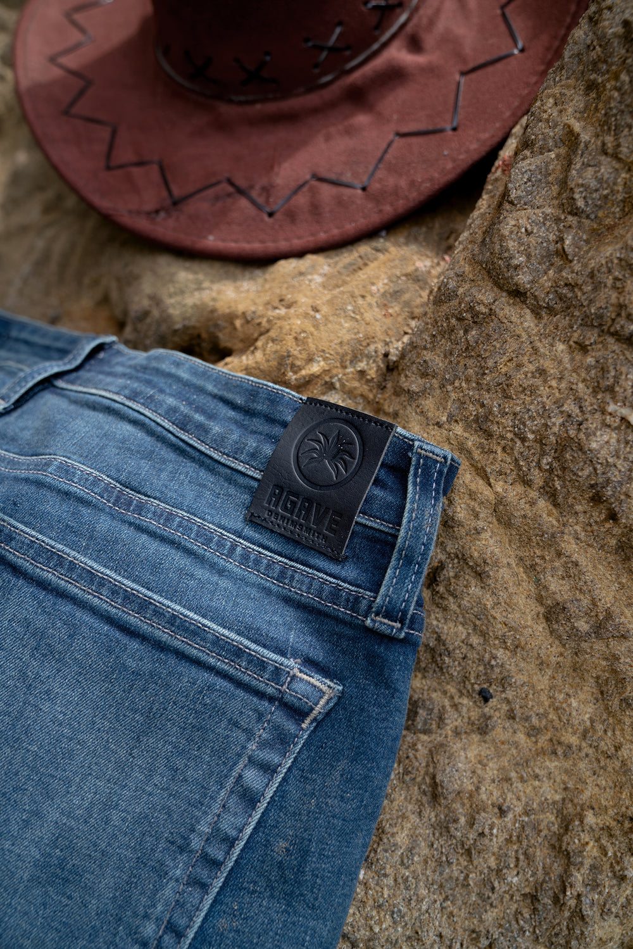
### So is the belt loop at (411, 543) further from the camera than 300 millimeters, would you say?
no

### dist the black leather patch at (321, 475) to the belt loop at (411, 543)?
34 millimeters

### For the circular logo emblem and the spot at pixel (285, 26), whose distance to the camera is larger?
the spot at pixel (285, 26)

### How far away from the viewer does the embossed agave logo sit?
208 millimeters

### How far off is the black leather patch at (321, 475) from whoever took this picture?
207 millimeters

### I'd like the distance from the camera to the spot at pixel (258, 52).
277 millimeters

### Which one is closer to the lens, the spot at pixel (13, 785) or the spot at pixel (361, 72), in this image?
the spot at pixel (13, 785)

